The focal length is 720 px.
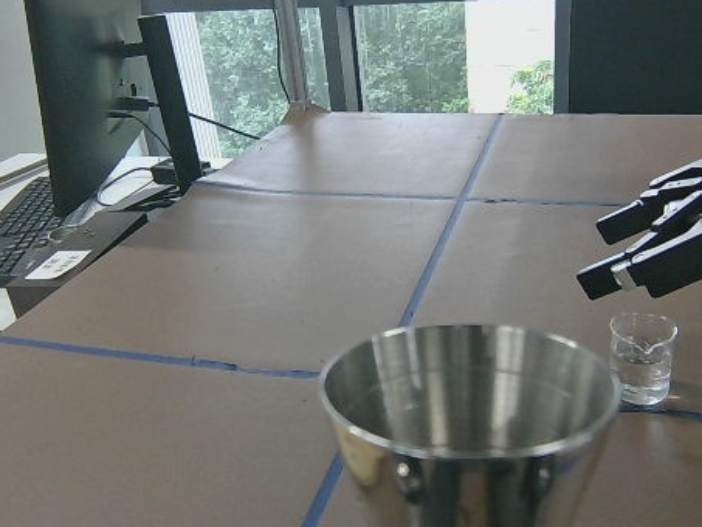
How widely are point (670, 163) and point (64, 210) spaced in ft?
2.69

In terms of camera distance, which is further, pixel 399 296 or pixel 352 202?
pixel 352 202

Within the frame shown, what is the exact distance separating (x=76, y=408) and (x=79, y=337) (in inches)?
4.70

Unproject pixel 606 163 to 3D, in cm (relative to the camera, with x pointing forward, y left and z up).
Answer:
(101.9, -37.1, 14.5)

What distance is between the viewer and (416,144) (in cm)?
117.9

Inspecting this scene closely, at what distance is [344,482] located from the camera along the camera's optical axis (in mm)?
519

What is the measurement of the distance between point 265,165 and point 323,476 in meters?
0.70

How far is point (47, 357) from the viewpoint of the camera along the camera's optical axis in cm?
70.8

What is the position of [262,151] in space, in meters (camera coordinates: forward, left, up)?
(1.215, 0.147, 0.188)

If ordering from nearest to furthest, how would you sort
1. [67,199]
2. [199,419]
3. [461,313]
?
[199,419] → [461,313] → [67,199]

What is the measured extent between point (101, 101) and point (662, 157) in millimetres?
805

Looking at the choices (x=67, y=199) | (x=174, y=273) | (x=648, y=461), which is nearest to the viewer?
(x=648, y=461)

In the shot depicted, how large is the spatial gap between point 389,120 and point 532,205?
18.59 inches

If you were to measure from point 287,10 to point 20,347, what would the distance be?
80.1 centimetres

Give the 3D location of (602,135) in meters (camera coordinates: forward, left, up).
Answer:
(1.134, -0.406, 0.207)

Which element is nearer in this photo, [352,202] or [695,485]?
[695,485]

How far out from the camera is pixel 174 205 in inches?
40.32

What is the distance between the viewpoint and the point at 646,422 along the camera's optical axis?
1.756 feet

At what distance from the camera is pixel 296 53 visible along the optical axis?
1.32 metres

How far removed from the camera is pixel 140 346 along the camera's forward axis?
0.71 meters

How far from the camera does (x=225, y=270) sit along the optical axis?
83.5 cm

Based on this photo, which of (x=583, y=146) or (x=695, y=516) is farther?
(x=583, y=146)

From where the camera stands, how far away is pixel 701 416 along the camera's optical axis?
1.756ft
